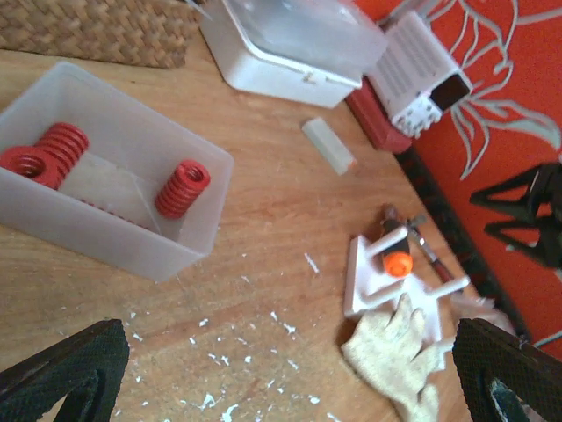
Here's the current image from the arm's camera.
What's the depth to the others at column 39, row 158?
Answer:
About 21.4 cm
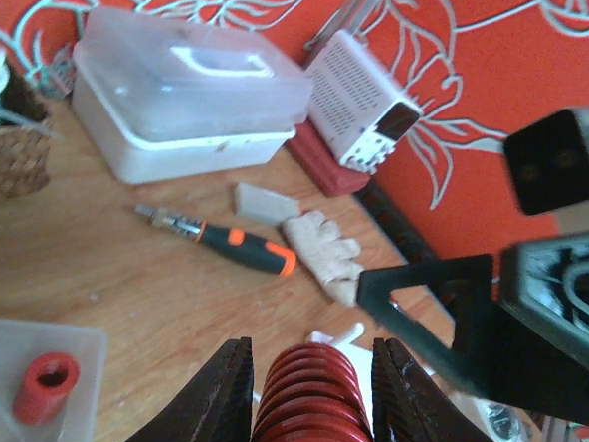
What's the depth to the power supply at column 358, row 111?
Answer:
About 61.4 cm
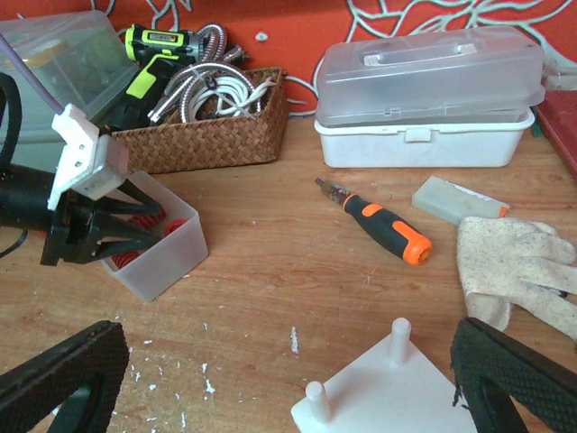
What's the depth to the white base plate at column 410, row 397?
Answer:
About 27.7 cm
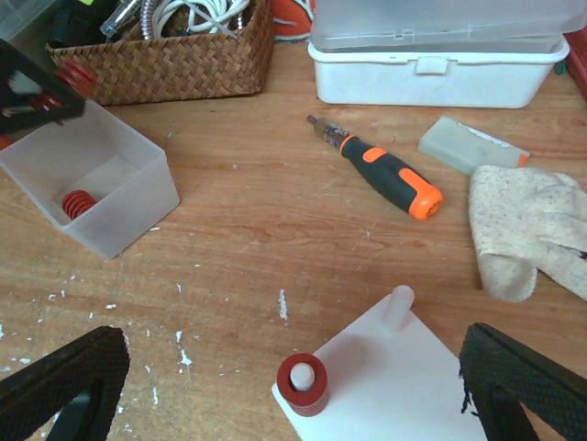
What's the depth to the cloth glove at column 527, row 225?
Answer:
About 30.4 cm
